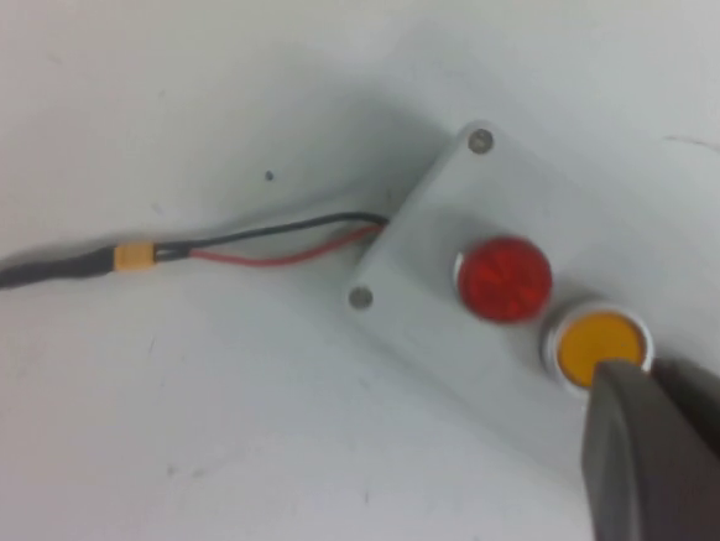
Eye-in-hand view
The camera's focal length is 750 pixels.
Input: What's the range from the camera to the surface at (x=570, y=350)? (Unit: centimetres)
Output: It's about 21.4 centimetres away.
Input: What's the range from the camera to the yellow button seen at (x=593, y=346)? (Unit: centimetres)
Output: It's about 21.3 centimetres away.
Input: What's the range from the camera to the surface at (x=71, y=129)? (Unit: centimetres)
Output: It's about 29.8 centimetres away.
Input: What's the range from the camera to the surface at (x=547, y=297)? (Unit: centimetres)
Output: It's about 20.6 centimetres away.
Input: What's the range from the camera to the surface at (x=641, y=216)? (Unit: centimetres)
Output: It's about 28.5 centimetres away.
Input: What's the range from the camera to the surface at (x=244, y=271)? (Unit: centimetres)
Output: It's about 29.7 centimetres away.
